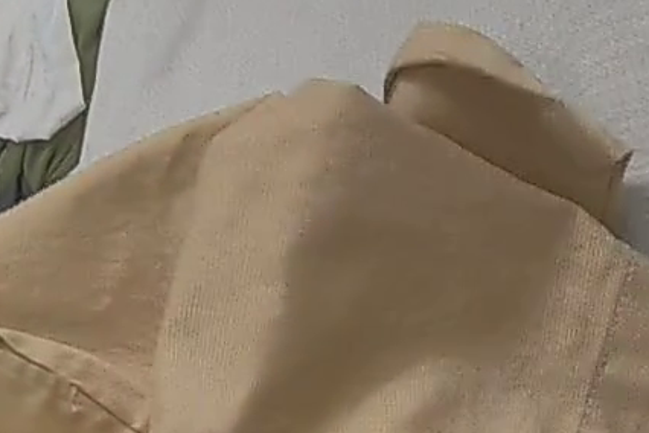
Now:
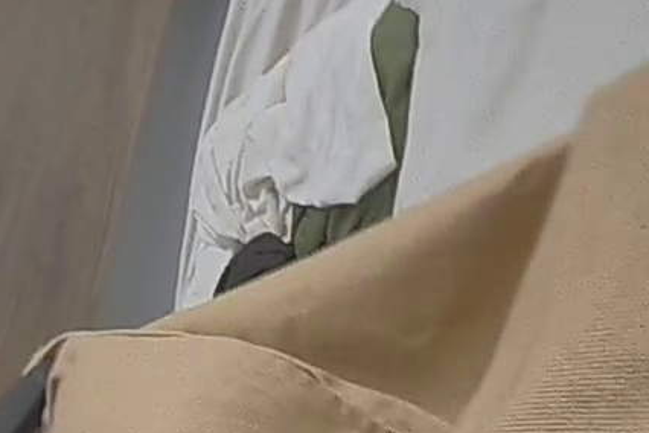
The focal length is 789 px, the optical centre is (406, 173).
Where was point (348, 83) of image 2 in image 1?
[46, 26]
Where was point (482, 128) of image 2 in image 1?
[155, 83]
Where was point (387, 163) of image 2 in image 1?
[77, 105]
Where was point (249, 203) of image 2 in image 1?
out of view
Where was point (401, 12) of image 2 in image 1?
out of view
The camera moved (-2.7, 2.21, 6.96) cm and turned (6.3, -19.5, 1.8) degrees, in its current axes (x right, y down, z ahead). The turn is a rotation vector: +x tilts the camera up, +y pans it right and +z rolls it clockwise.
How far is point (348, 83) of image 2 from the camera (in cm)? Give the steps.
Match in image 1: (46, 26)
Lens distortion: too large to triangulate
Depth ≈ 52.0 cm
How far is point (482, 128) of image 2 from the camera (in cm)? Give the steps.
Match in image 1: (155, 83)
Lens distortion: too large to triangulate
Depth ≈ 39.0 cm
